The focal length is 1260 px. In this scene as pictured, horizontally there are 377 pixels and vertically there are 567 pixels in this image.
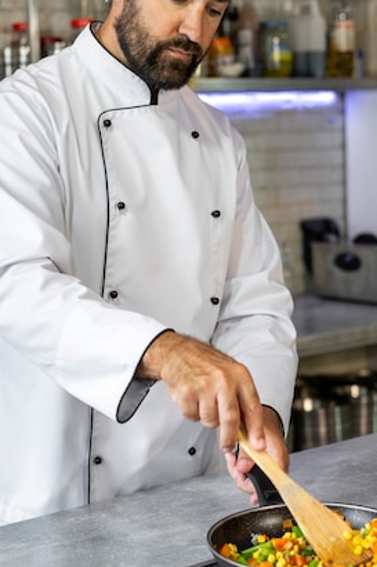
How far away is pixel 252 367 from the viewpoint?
240cm

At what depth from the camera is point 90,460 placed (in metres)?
2.43

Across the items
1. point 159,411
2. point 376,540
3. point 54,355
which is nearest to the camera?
point 376,540

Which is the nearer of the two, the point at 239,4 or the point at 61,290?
the point at 61,290

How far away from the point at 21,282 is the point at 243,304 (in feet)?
2.04

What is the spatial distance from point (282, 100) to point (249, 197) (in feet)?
7.89

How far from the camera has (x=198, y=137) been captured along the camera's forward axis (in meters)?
2.68

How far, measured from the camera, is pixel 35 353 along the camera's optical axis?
213cm

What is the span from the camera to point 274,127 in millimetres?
5053

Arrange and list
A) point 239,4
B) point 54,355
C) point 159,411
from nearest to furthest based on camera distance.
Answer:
point 54,355 → point 159,411 → point 239,4

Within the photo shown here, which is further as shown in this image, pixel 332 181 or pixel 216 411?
pixel 332 181

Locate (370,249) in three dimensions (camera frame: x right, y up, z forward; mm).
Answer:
(708, 134, 4872)

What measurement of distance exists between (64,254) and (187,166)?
48cm

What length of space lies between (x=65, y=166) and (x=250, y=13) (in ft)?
7.85

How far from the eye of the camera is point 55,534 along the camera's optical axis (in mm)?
2002

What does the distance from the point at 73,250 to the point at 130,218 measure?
134 mm

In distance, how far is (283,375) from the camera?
240cm

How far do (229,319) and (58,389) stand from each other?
0.43 m

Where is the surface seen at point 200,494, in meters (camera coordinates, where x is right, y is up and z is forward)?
(0.02, -0.37, 2.21)

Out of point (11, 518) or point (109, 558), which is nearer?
point (109, 558)

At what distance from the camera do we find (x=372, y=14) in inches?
194

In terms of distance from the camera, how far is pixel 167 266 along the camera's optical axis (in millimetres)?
2522

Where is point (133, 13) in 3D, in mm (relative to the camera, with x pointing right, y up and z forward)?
(-107, 525, 2439)
